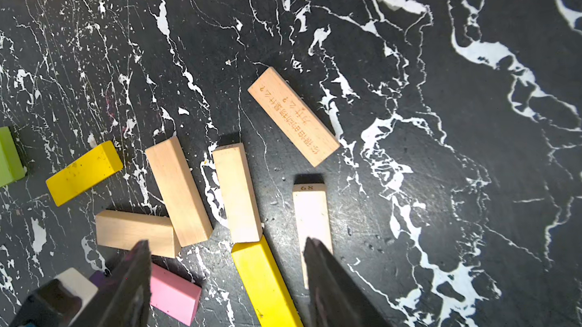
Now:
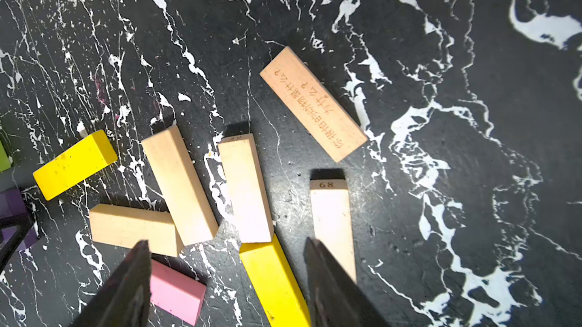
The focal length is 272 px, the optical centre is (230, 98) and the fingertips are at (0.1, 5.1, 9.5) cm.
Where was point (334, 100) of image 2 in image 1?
[310, 112]
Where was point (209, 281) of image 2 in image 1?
[204, 283]
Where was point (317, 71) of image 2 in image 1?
[297, 88]
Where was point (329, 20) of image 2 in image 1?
[305, 45]
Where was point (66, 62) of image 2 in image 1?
[81, 80]
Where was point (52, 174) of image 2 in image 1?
[64, 181]
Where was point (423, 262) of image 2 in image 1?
[395, 259]
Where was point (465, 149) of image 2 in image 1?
[425, 154]
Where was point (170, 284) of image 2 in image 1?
[168, 285]
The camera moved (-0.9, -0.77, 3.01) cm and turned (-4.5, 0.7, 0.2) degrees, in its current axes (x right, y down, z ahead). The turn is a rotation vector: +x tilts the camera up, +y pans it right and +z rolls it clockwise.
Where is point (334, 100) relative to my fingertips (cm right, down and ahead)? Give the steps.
Same point in image 1: (310, 112)
Lens distortion: small
With the camera's turn undone = (310, 112) rotated by (4.5, -0.7, -0.2) degrees = (306, 90)
Shift in x = 306 - 334 = -28 px
Pixels from centre = 306 - 230 = 76 px
Depth = (focal length * move right - pixels from centre * move ahead) / shift = (272 * (-0.9) - 76 * 3.01) / (-28) = (-244.8 - 228.76) / (-28) = -473.56 / (-28) = 16.9 cm
Right of the camera = (x - centre x) * depth / focal length = (334 - 230) * 16.9 / 272 = 6.5 cm
Down from the camera = (y - centre y) * depth / focal length = (100 - 98) * 16.9 / 272 = 0.1 cm
Offset = (right, down, depth) - fingertips = (6.5, 0.1, 16.9) - (0.1, 5.1, 9.5) = (6.4, -5.0, 7.4) cm
Would closing now pinch that exact spot? no
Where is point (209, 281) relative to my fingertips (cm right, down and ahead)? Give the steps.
Same point in image 1: (204, 283)
Lens distortion: small
With the camera's turn undone = (204, 283) rotated by (4.5, -0.7, -0.2) degrees = (203, 254)
Shift in y = 254 - 281 = -27 px
Pixels from centre = 254 - 98 = 156 px
Depth = (focal length * move down - pixels from centre * move ahead) / shift = (272 * (-0.77) - 156 * 3.01) / (-27) = (-209.44 - 469.56) / (-27) = -679 / (-27) = 25.1 cm
Right of the camera: about -1.9 cm
Down from the camera: about 15.7 cm
Offset = (right, down, depth) - fingertips = (-1.9, 15.7, 25.1) - (0.1, 5.1, 9.5) = (-2.0, 10.6, 15.6) cm
Would closing now pinch that exact spot? no
